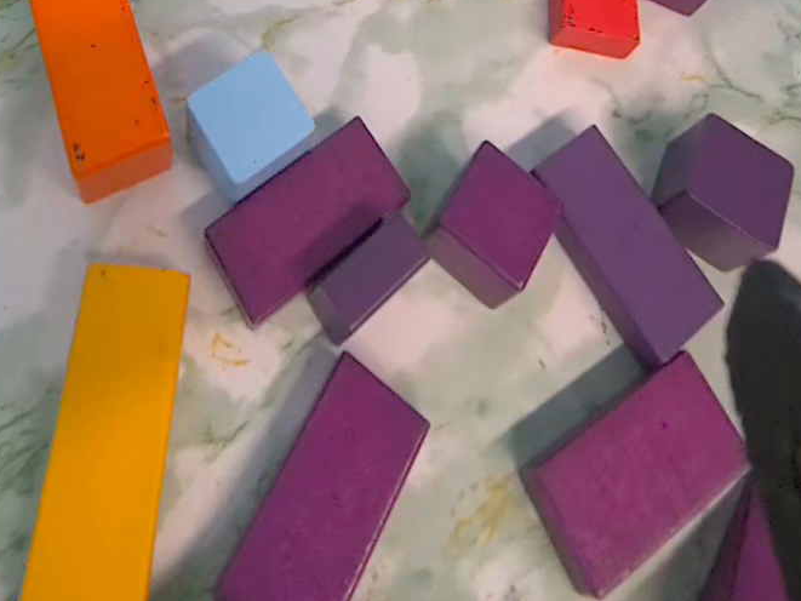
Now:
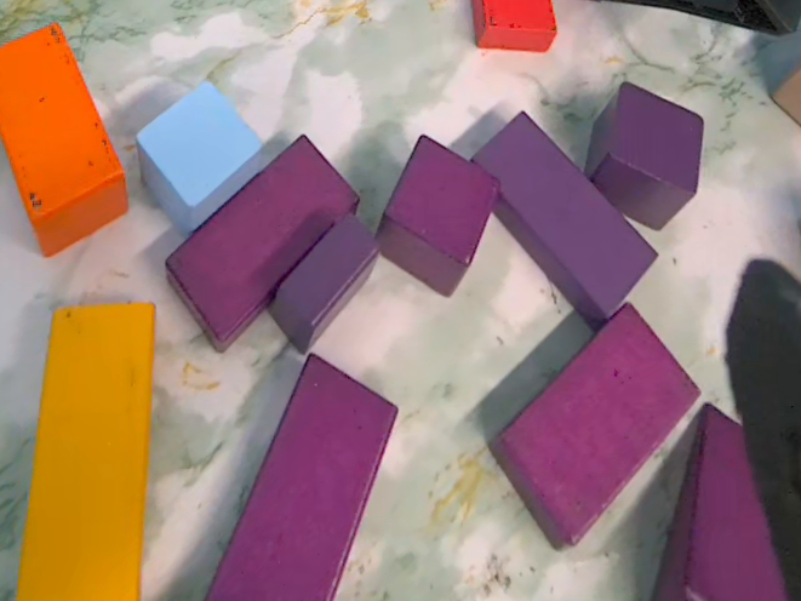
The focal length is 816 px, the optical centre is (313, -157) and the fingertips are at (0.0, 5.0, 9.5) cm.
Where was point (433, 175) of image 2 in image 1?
[492, 185]
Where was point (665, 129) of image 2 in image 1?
[755, 176]
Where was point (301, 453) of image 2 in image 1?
[326, 455]
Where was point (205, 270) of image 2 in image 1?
[244, 246]
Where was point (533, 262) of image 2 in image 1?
[588, 289]
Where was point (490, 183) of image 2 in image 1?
[553, 203]
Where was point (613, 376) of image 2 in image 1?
[661, 427]
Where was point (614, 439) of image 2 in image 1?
[655, 495]
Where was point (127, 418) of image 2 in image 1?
[153, 389]
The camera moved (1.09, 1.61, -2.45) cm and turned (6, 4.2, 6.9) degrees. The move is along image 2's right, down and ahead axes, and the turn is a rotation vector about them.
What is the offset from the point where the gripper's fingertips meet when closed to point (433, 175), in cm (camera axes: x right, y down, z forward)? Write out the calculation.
Same point in image 1: (492, 185)
Lens distortion: small
With the camera's turn undone = (492, 185) rotated by (-6, -4.2, -6.9) degrees = (484, 262)
Shift in y = 262 - 175 = 87 px
Pixels from centre = 262 - (-157) = 419 px
Depth = (focal length * move down - pixels from centre * move ahead) / shift = (816 * 1.61 - 419 * (-2.45)) / 87 = (1313.76 - (-1026.55)) / 87 = 2340.31 / 87 = 26.9 cm
Right of the camera: about 3.9 cm
Down from the camera: about 10.3 cm
From the fingertips = (right, down, depth) - fingertips = (3.9, 10.3, 26.9) - (0.0, 5.0, 9.5) = (3.9, 5.3, 17.4) cm
Would closing now pinch that exact spot? no
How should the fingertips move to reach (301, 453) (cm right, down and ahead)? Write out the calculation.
Same point in image 1: (326, 455)
Lens distortion: small
With the camera's turn undone = (326, 455) rotated by (-6, -4.2, -6.9) degrees = (350, 596)
Shift in y = 596 - 453 = 143 px
Pixels from centre = 596 - (-157) = 753 px
Depth = (focal length * move down - pixels from centre * move ahead) / shift = (816 * 1.61 - 753 * (-2.45)) / 143 = (1313.76 - (-1844.85)) / 143 = 3158.61 / 143 = 22.1 cm
Right of the camera: about -0.4 cm
Down from the camera: about 15.6 cm
From the fingertips = (right, down, depth) - fingertips = (-0.4, 15.6, 22.1) - (0.0, 5.0, 9.5) = (-0.4, 10.6, 12.6) cm
Would closing now pinch that exact spot? no
